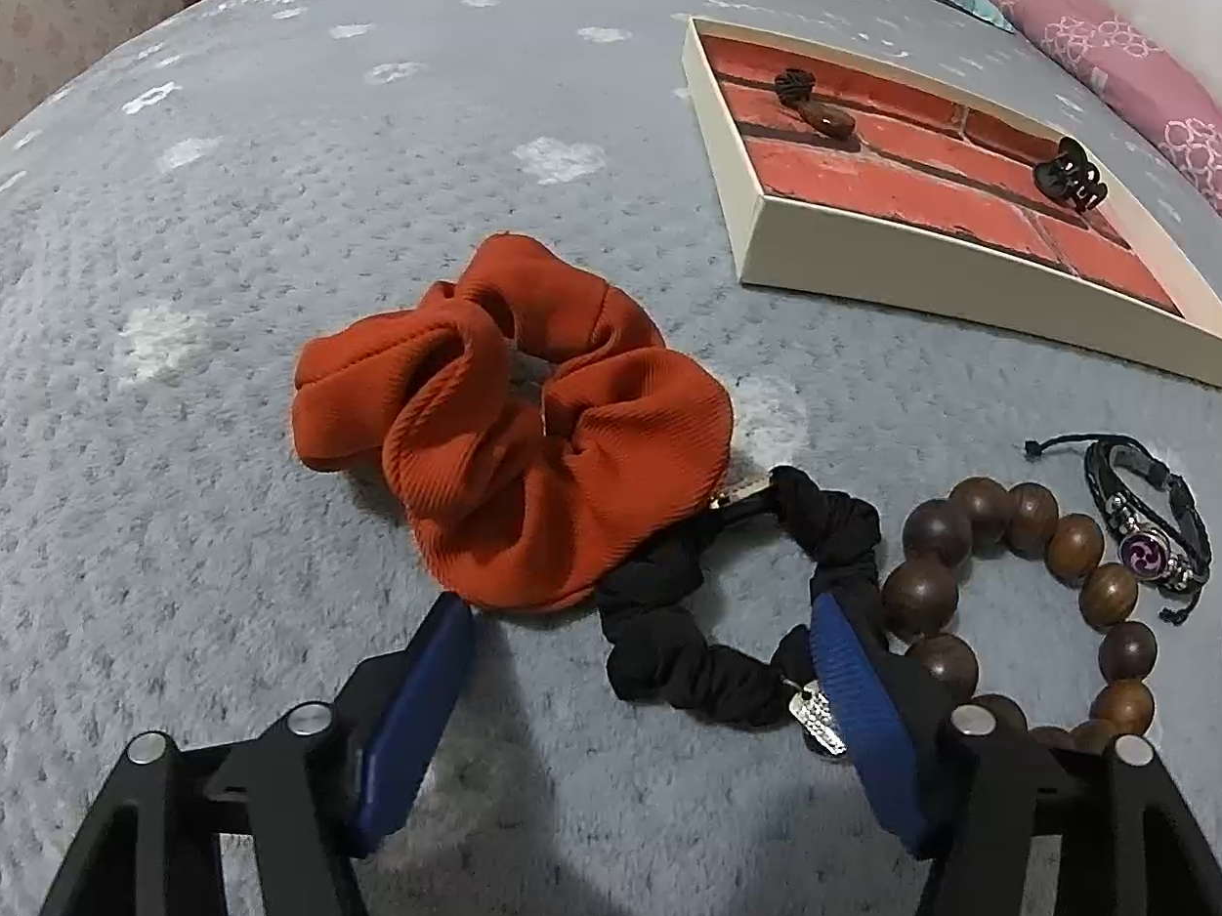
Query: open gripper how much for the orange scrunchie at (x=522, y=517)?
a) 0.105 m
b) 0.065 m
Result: b
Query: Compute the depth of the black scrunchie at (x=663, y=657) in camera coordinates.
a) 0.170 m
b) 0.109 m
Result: b
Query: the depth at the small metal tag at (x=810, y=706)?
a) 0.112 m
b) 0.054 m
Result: a
